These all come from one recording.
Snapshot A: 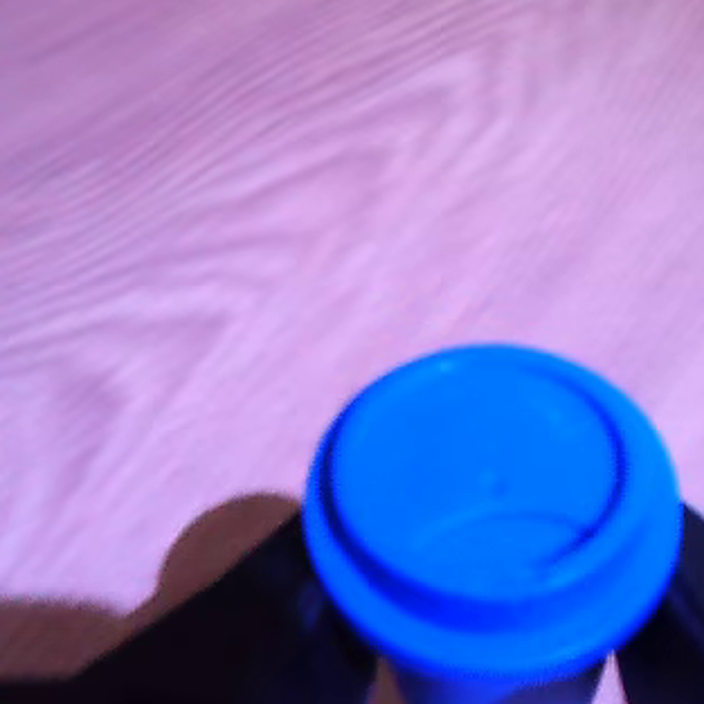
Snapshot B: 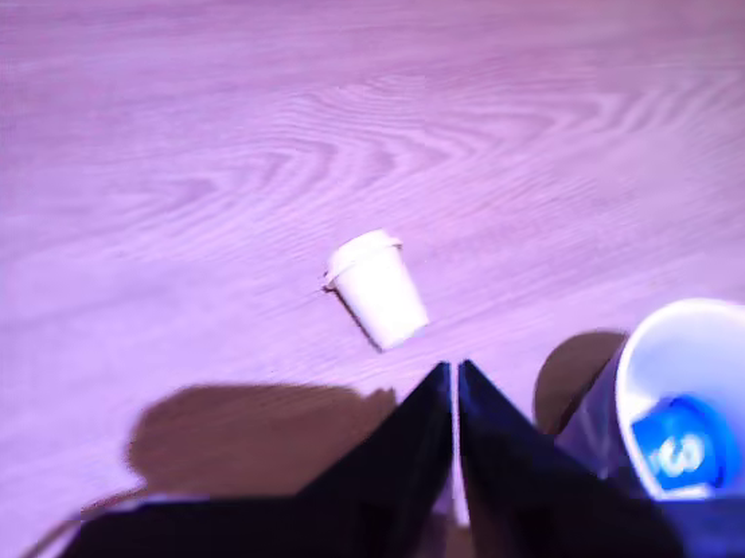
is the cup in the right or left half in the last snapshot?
right
